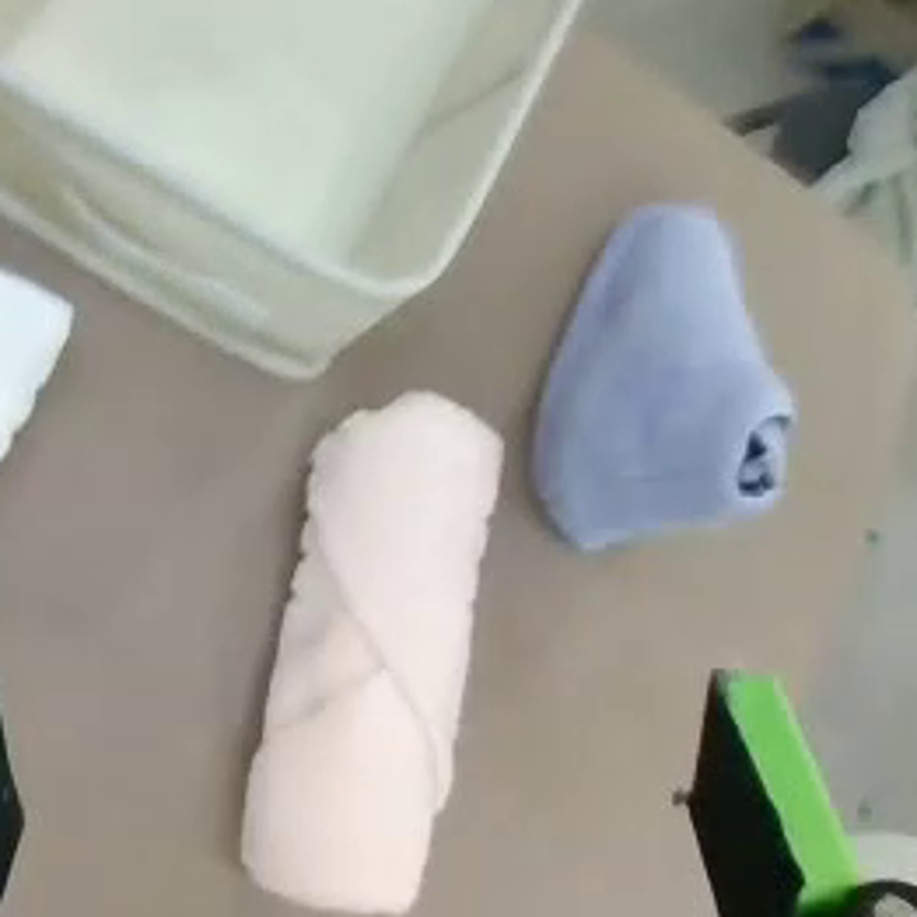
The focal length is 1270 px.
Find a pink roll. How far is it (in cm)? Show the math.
Location: (376, 638)
Edges: (324, 911), (426, 393)
Span in the image = sqrt((426 - 324)**2 + (911 - 393)**2) = 528 px
Physical span ~ 22.8 cm
Depth = focal length * physical span / span in the image = 1270 * 22.8 / 528 = 54.8 cm
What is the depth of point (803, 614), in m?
0.676
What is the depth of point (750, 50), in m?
1.898
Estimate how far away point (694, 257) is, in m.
0.612
